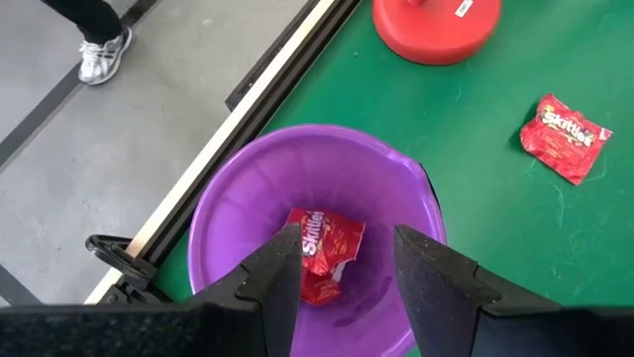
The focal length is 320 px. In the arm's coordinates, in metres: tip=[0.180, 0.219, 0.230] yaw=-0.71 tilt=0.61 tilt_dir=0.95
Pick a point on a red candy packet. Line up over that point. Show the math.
Red candy packet: pixel (331, 233)
Where the gripper would land: (346, 255)
Gap right in the image ≈ -0.013 m
Gap up in the image ≈ 0.019 m
Image right, in the arm's axes = (cos(yaw), sin(yaw)) = (cos(-0.71), sin(-0.71)) = (0.758, -0.652)
Image up, in the arm's axes = (-sin(yaw), cos(yaw)) = (0.652, 0.758)
Move = gap right × image right + gap up × image up = -0.013 × (0.758, -0.652) + 0.019 × (0.652, 0.758) = (0.003, 0.023) m
Target = tip + move = (0.180, 0.219) + (0.003, 0.023) = (0.183, 0.242) m
Distance to move = √(0.003² + 0.023²) = 0.023 m
Lined up to begin with (within 0.02 m)? 0.023 ≥ 0.02, so no
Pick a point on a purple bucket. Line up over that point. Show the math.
Purple bucket: pixel (313, 167)
Where the gripper would land: (346, 255)
Gap right in the image ≈ -0.025 m
Gap up in the image ≈ 0.069 m
Image right, in the arm's axes = (cos(yaw), sin(yaw)) = (cos(-0.71), sin(-0.71)) = (0.758, -0.652)
Image up, in the arm's axes = (-sin(yaw), cos(yaw)) = (0.652, 0.758)
Move = gap right × image right + gap up × image up = -0.025 × (0.758, -0.652) + 0.069 × (0.652, 0.758) = (0.026, 0.069) m
Target = tip + move = (0.180, 0.219) + (0.026, 0.069) = (0.206, 0.288) m
Distance to move = √(0.026² + 0.069²) = 0.074 m
Lined up to begin with (within 0.02 m)? 0.074 ≥ 0.02, so no
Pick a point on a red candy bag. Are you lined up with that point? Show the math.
Red candy bag: pixel (565, 139)
Where the gripper would land: (346, 255)
Gap right in the image ≈ 0.242 m
Gap up in the image ≈ 0.121 m
Image right, in the arm's axes = (cos(yaw), sin(yaw)) = (cos(-0.71), sin(-0.71)) = (0.758, -0.652)
Image up, in the arm's axes = (-sin(yaw), cos(yaw)) = (0.652, 0.758)
Move = gap right × image right + gap up × image up = 0.242 × (0.758, -0.652) + 0.121 × (0.652, 0.758) = (0.262, -0.066) m
Target = tip + move = (0.180, 0.219) + (0.262, -0.066) = (0.442, 0.153) m
Distance to move = √(0.262² + (-0.066)²) = 0.270 m
Lined up (within 0.02 m)? 0.270 ≥ 0.02, so no
